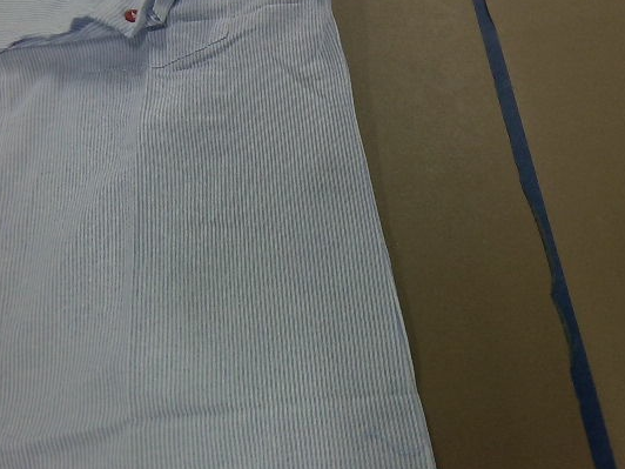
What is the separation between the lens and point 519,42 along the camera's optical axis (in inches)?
13.80

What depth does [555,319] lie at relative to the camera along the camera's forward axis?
0.286m

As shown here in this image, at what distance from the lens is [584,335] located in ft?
0.920

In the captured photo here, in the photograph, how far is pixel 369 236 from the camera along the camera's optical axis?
31.6 cm

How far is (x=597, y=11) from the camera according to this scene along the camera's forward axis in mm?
350

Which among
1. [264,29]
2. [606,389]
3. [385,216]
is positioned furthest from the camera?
[264,29]

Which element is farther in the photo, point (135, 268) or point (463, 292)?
point (135, 268)

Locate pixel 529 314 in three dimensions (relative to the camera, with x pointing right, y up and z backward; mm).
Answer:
(116, -43, -289)

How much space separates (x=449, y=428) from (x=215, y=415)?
124 millimetres

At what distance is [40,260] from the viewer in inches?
13.66

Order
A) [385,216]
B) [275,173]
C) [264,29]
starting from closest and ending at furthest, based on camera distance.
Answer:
1. [385,216]
2. [275,173]
3. [264,29]

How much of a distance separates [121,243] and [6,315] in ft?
0.273

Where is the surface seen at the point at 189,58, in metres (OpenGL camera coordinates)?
(-0.087, 0.125, -0.388)

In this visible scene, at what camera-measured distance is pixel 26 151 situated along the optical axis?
14.98 inches

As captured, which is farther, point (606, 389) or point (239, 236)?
point (239, 236)

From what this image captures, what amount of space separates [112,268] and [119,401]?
0.081 meters

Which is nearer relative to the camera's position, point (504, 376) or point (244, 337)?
point (504, 376)

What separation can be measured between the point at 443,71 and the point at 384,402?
0.692 ft

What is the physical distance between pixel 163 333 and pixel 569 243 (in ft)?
0.771

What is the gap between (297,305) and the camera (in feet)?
1.017

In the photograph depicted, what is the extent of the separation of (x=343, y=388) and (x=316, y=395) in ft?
0.051

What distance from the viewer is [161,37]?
399 millimetres

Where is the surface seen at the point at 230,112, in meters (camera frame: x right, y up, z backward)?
(-0.054, 0.081, -0.364)
